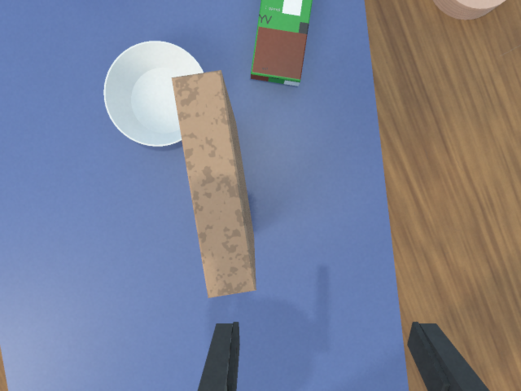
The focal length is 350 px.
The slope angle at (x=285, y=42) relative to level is 0°.
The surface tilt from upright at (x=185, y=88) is 90°.
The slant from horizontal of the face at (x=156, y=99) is 0°.
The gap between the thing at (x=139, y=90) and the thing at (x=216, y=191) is 0.4 cm.
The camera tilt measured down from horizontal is 87°.
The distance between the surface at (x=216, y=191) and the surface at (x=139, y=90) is 17.6 cm.
